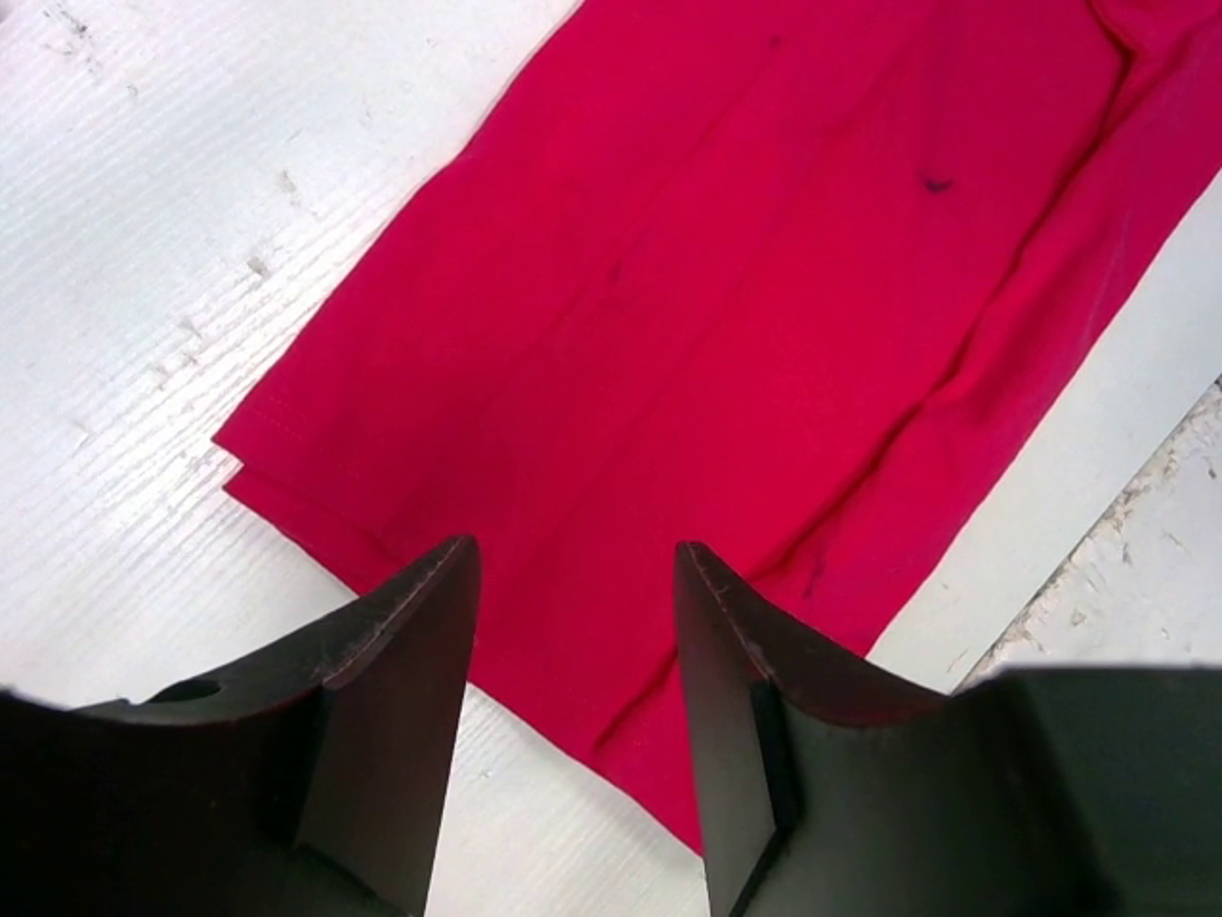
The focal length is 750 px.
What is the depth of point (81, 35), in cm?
23.0
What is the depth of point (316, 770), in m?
0.07
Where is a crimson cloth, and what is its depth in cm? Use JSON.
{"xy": [760, 272], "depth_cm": 29.4}
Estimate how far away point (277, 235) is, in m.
0.25
